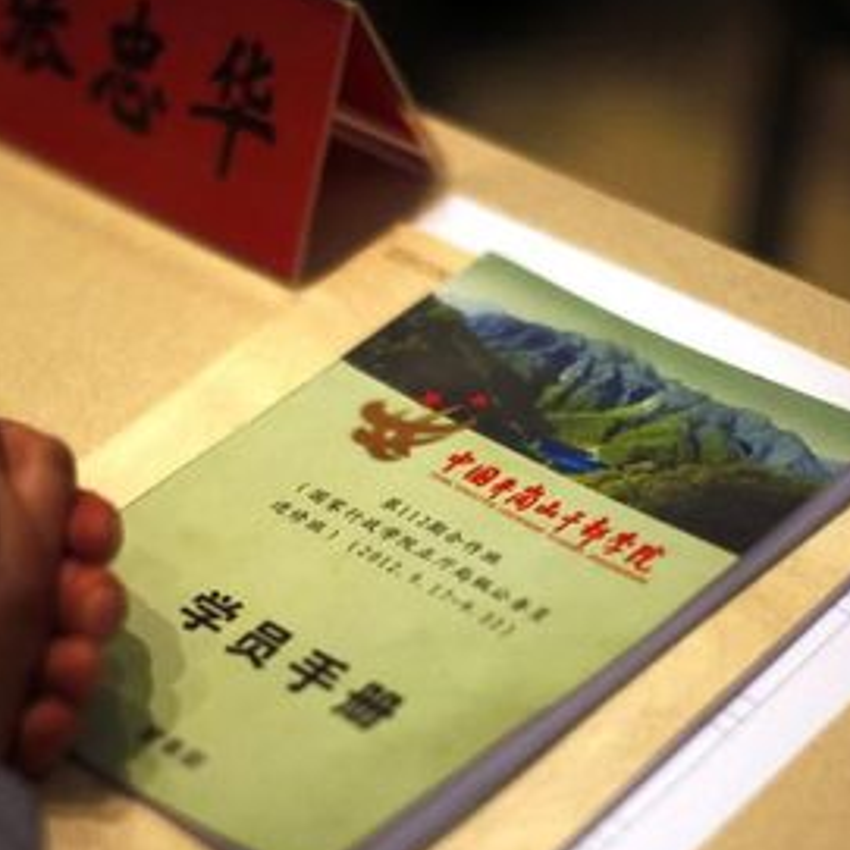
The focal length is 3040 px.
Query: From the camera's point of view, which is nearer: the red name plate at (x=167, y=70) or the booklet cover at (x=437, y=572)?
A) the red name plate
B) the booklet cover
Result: B
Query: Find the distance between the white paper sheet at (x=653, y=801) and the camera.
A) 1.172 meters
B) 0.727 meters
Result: B
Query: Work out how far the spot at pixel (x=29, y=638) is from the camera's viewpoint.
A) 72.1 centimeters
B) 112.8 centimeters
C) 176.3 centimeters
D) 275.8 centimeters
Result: A
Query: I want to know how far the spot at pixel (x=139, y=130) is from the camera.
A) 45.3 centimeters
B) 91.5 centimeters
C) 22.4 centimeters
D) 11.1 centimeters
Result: B
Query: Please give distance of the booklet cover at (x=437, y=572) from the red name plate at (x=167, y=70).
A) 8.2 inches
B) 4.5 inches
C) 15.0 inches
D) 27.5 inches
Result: A
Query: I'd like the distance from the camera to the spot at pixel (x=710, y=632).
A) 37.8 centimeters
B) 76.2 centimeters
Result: B
